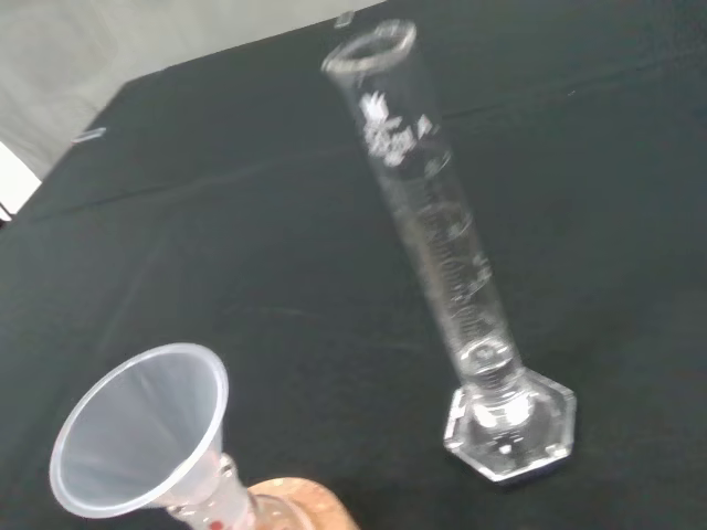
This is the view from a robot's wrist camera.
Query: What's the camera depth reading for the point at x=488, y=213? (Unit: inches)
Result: 17.7
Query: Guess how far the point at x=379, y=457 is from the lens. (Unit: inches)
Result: 13.1
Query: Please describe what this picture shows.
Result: The picture shows a clear measuring vessel with a hexagonal base standing on a dark surface, with a translucent funnel set in a glass neck near a tan, cork-like piece.
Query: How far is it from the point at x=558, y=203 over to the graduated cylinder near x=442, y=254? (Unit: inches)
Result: 8.4
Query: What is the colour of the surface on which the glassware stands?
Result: Black or very dark grey
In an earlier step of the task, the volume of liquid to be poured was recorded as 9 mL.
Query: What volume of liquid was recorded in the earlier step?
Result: 9 mL
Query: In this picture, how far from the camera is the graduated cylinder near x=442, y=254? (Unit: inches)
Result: 9.7
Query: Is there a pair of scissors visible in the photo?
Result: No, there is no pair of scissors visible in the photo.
